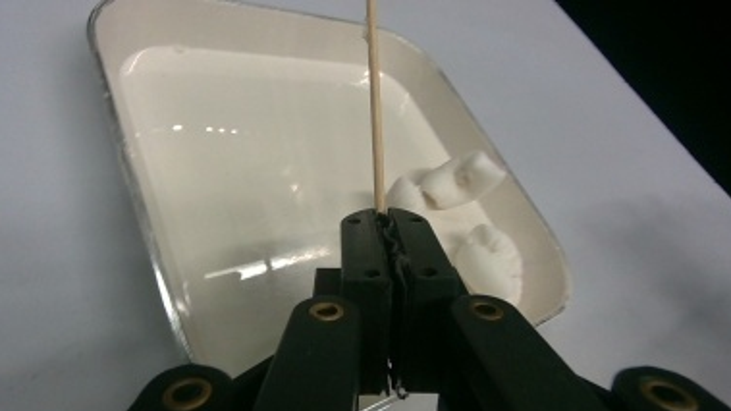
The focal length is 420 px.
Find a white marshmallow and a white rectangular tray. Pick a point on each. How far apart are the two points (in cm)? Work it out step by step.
White marshmallow: pixel (461, 180), depth ≈ 16.1 cm
White rectangular tray: pixel (234, 78), depth ≈ 16.3 cm
Gap across the image ≈ 9.7 cm
Depth gap = 16.3 − 16.1 = 0.2 cm
Distance = √(gap across the image² + depth gap²) = √(9.7² + 0.2²) = 9.7 cm
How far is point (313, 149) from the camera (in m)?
0.162
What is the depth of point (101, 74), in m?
0.114
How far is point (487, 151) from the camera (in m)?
0.186
